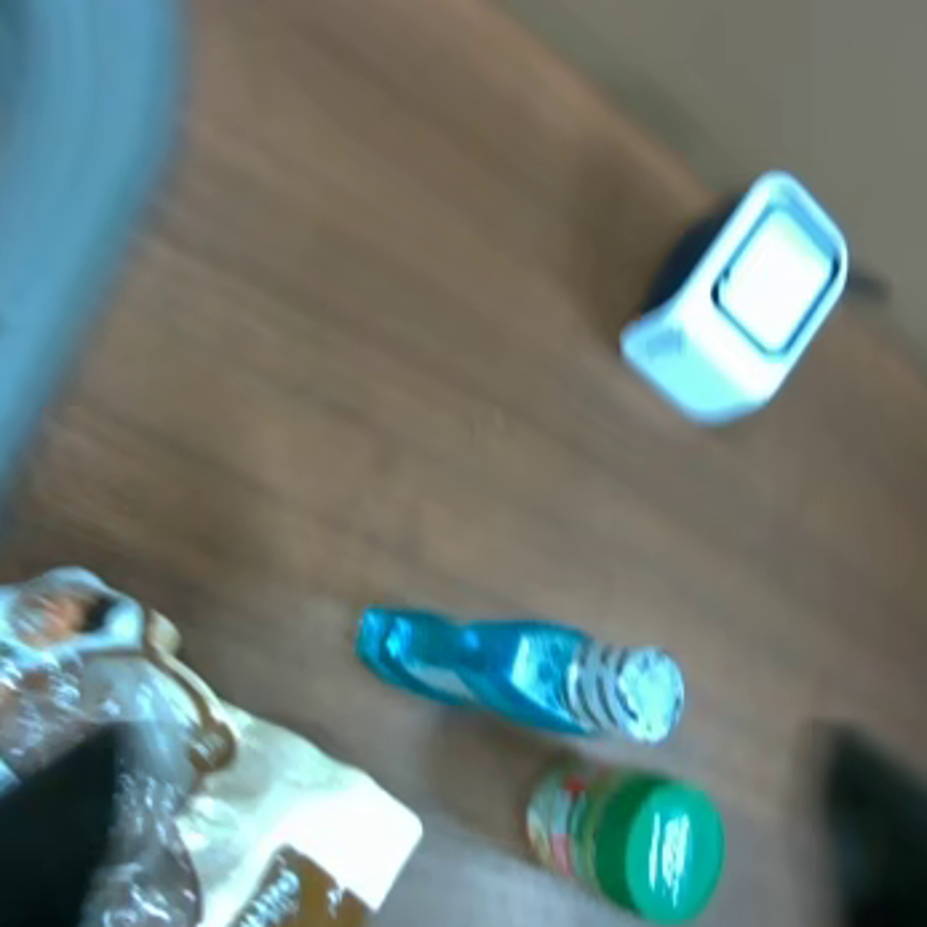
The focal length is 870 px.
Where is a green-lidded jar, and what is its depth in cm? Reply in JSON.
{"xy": [626, 829], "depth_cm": 40.2}
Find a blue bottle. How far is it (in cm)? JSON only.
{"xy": [527, 669], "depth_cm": 32.1}
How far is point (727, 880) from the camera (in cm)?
53.8
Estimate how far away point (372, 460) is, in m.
0.449
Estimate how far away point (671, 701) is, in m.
0.305
